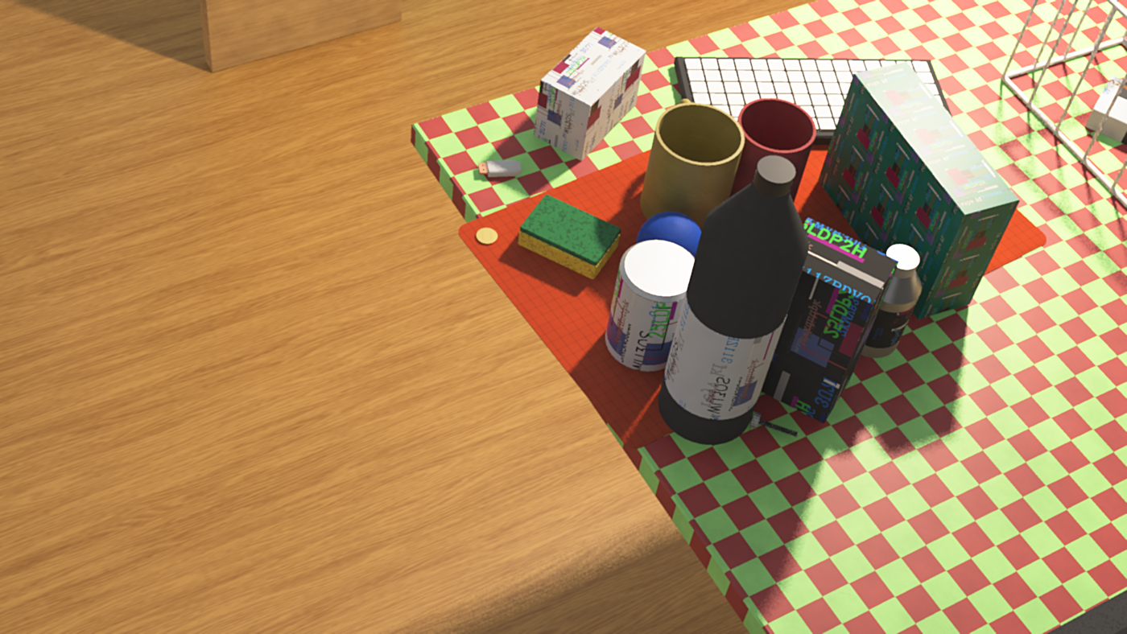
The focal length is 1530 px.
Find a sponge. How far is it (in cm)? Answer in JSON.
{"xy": [569, 236], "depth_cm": 150.4}
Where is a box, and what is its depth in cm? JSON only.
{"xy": [827, 321], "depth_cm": 133.1}
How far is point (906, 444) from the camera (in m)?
1.420
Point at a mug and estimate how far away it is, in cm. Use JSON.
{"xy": [685, 177], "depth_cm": 149.3}
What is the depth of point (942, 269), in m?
1.462
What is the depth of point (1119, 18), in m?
1.873
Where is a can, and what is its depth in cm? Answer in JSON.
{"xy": [647, 304], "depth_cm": 136.3}
